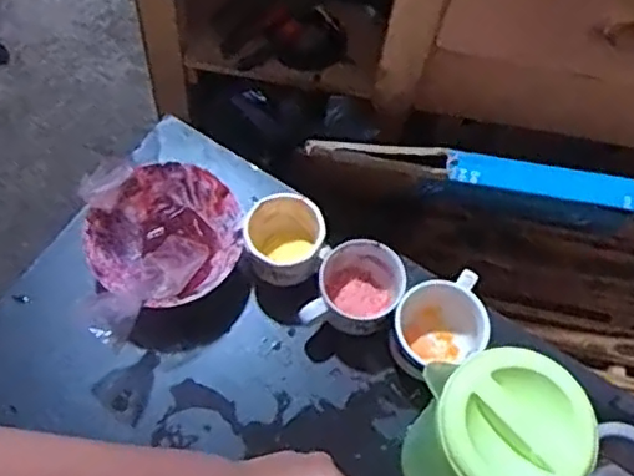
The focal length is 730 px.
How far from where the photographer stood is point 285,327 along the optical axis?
74.1cm

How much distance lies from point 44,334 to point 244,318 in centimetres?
20.2

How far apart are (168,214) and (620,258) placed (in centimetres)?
56.3

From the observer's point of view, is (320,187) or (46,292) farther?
(320,187)

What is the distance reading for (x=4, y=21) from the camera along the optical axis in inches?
76.28

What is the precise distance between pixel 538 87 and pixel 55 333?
23.78 inches

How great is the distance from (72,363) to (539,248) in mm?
582

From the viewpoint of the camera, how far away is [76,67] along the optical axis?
179.4 centimetres

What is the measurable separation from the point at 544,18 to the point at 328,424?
46.1cm

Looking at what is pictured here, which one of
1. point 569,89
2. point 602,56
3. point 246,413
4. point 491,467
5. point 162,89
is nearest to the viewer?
point 491,467

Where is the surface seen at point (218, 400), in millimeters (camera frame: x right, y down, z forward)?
(-97, 160, 711)

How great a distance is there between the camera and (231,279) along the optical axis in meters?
0.730

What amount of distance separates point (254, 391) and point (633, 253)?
0.516m

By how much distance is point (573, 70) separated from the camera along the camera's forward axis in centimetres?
80.3

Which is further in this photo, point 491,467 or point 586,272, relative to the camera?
point 586,272

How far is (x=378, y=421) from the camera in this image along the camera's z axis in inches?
27.83

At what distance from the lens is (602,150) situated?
3.271ft

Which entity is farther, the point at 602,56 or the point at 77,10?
the point at 77,10

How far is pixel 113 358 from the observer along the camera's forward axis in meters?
0.717

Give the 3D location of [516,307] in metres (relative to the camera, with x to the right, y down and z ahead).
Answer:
(0.253, 0.088, 0.936)

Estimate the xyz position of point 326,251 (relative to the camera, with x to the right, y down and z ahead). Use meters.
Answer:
(0.009, 0.013, 0.706)

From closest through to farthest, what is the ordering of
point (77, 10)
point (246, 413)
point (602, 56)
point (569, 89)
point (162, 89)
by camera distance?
1. point (246, 413)
2. point (602, 56)
3. point (569, 89)
4. point (162, 89)
5. point (77, 10)

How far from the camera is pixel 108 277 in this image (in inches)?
27.78
